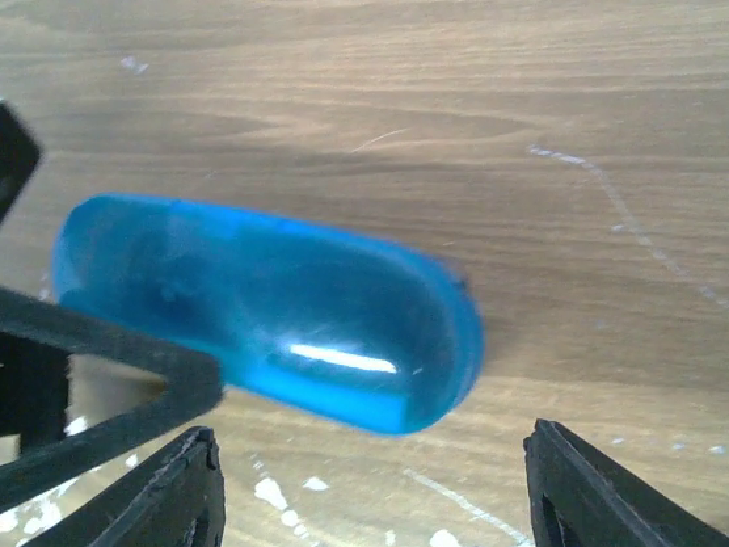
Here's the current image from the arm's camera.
> From where this photo was taken, how far away is the surface at 207,466?
9.5 cm
> am i right that the surface at 569,391 is further from camera than the surface at 118,141
Yes or no?
no
> Is the surface at 306,509 located more distant from the camera compared to the surface at 144,37? Yes or no?
no
> camera to the surface at 506,202 distance pls
17.8 cm
> How far does the camera sit from the surface at 316,222?
20.4 cm
